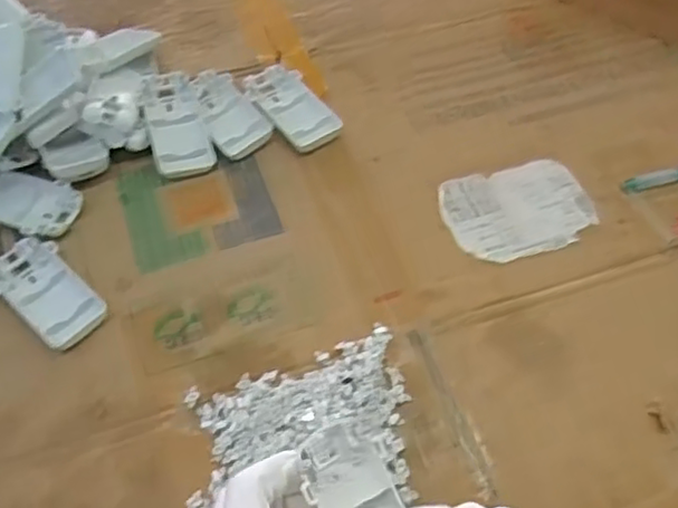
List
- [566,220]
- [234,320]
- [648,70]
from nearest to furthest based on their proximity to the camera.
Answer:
[234,320] < [566,220] < [648,70]

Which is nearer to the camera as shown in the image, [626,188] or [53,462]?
[53,462]

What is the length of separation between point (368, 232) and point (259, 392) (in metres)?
0.154

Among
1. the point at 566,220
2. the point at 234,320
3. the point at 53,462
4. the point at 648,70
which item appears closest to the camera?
the point at 53,462

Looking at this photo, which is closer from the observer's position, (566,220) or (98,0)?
(566,220)

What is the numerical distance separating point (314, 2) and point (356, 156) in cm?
19.9

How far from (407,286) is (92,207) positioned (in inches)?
9.90

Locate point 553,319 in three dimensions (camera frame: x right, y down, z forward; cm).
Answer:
(15.1, 4.7, 51.4)

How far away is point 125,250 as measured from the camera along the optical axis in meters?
0.535

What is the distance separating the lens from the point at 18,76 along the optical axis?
553mm

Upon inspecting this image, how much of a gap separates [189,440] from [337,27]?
0.415 m

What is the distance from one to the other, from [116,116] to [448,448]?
346 mm

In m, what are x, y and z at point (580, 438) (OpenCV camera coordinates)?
(0.156, 0.119, 0.470)

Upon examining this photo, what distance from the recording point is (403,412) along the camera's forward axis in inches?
18.62

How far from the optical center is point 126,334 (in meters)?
0.496

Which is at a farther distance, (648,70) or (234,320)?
(648,70)

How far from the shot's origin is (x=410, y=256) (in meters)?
0.542

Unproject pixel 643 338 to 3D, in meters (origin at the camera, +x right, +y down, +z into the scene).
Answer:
(0.211, 0.059, 0.507)

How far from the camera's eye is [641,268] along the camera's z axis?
1.747 feet

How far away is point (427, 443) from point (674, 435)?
0.162 metres

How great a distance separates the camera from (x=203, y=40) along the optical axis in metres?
0.669

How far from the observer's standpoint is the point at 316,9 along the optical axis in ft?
2.289

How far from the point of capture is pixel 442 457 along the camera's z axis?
1.513ft
